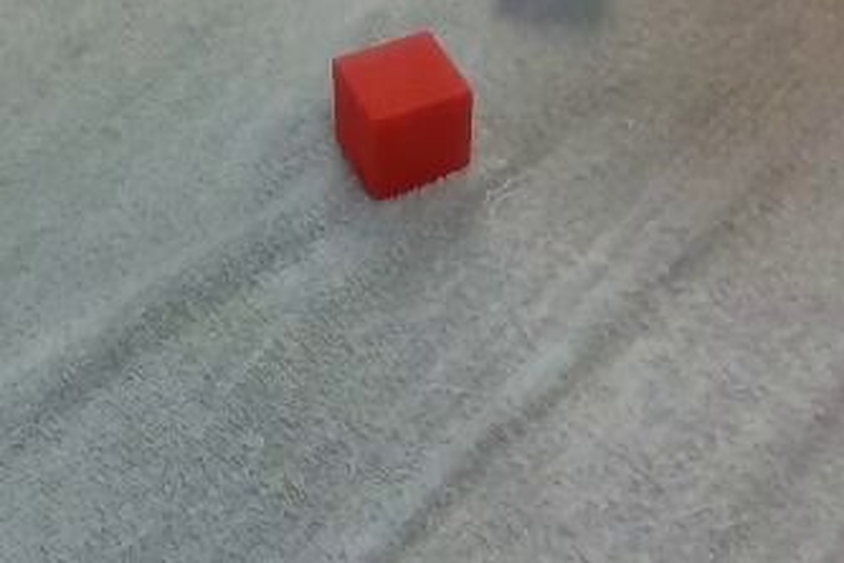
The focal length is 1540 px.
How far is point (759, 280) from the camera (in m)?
0.530
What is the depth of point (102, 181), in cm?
58.9
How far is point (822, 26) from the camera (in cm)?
60.5
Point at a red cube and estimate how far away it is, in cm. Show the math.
Position in the image: (401, 102)
Edges: (381, 43), (427, 183)
Apparent span = sqrt((427 - 381)^2 + (183 - 43)^2) = 147 px
Physical span ≈ 5.3 cm
Depth = focal length * physical span / apparent span = 1540 * 5.3 / 147 = 55.5 cm
